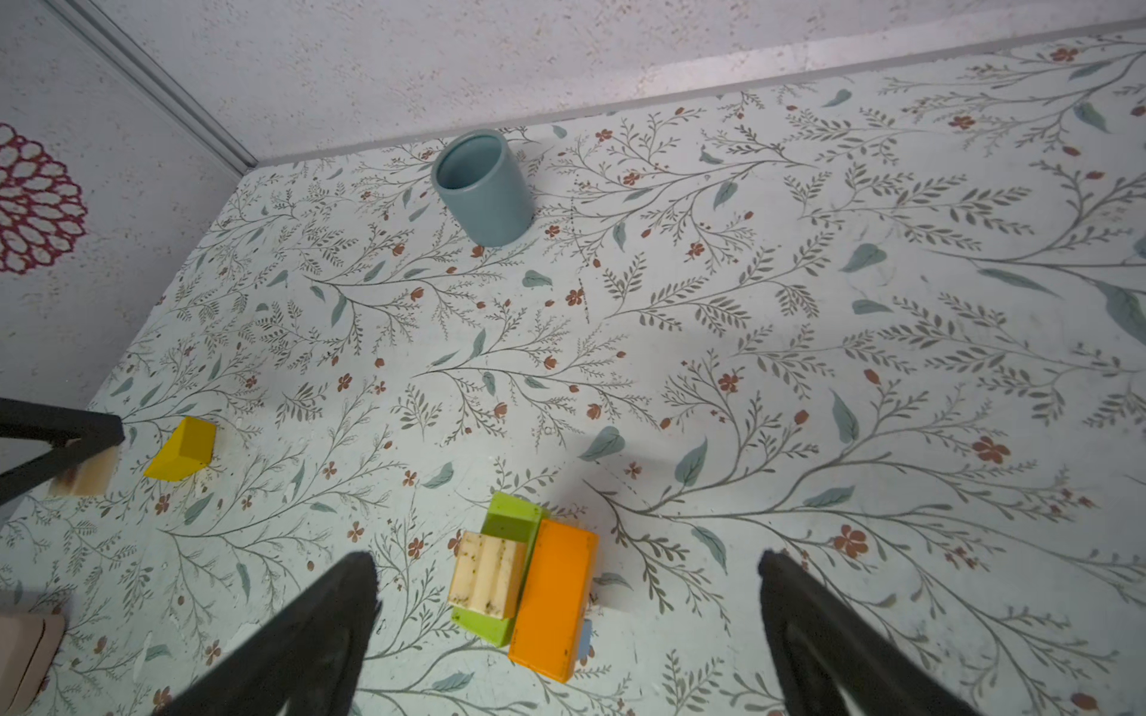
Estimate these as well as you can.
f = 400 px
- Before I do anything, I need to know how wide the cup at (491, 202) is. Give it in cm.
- Close to 7.2 cm.
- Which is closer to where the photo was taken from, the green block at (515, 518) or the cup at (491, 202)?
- The green block.
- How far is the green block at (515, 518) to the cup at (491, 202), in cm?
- About 25.4 cm.
